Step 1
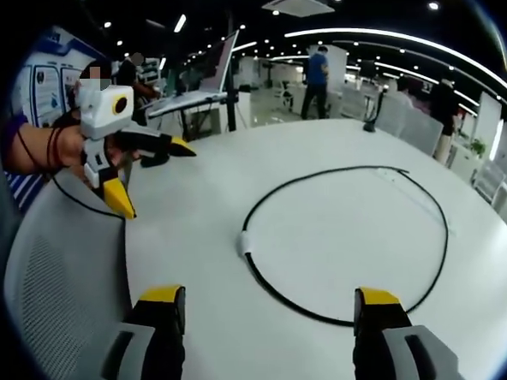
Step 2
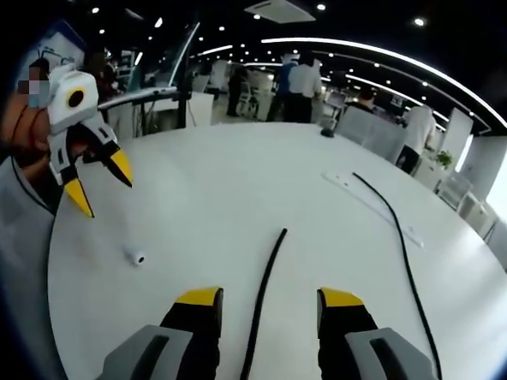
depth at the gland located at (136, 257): 16.9cm
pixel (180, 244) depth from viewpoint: 20.3cm
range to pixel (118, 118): 118.9cm
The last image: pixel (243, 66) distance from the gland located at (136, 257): 607.2cm
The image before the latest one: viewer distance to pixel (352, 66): 351.7cm
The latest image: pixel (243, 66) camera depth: 474.9cm
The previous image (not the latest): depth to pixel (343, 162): 45.1cm
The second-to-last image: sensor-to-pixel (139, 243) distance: 24.2cm
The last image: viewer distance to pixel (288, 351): 11.3cm
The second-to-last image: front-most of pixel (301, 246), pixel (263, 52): Pixel (301, 246)
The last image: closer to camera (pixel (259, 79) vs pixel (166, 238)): Pixel (166, 238)
